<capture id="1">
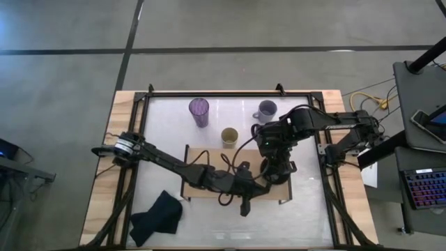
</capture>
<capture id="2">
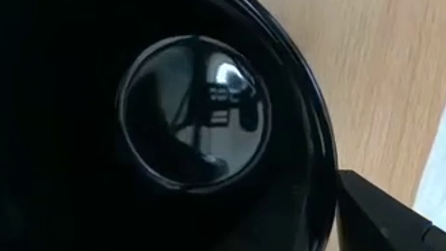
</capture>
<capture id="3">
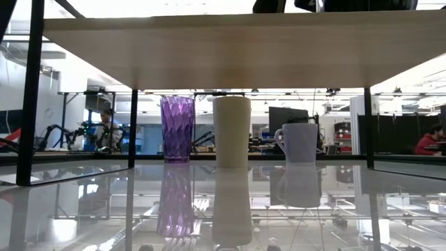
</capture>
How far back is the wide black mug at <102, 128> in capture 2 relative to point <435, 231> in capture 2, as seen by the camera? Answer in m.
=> Roughly 0.111 meters.
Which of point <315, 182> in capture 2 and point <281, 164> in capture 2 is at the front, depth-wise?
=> Point <315, 182> in capture 2.
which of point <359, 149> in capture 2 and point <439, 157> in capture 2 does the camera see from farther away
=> Point <439, 157> in capture 2.
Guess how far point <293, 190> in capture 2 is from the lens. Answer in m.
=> Roughly 0.090 meters.
